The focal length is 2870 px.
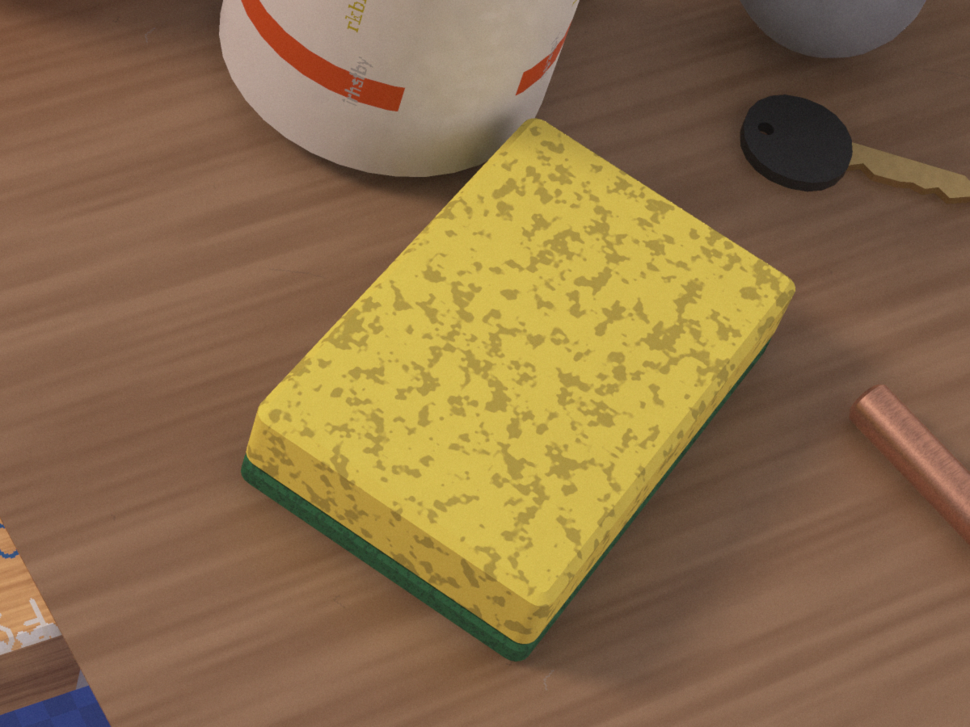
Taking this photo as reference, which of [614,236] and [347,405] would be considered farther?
[614,236]

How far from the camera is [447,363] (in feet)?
1.941

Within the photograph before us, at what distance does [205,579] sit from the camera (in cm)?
57.6

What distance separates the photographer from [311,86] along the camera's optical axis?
62.7cm

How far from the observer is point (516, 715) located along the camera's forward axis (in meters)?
0.574

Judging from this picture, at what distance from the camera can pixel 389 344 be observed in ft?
1.939

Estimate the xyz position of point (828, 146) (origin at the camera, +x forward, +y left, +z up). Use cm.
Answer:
(68.3, -8.2, 5.2)

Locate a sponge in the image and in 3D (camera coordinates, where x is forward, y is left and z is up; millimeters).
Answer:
[516, 386], at (592, -7, -5)

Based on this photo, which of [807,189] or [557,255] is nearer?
[557,255]

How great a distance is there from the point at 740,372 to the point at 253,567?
118 millimetres

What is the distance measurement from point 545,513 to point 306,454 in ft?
0.161

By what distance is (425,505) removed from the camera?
0.569 metres

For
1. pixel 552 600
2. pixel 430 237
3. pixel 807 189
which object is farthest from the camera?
pixel 807 189

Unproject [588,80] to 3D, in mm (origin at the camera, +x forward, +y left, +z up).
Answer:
(683, -25, 67)

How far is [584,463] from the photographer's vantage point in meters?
0.584

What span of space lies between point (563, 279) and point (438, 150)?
4.8cm

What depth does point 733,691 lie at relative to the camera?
1.934ft

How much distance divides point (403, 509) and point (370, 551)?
0.060 feet
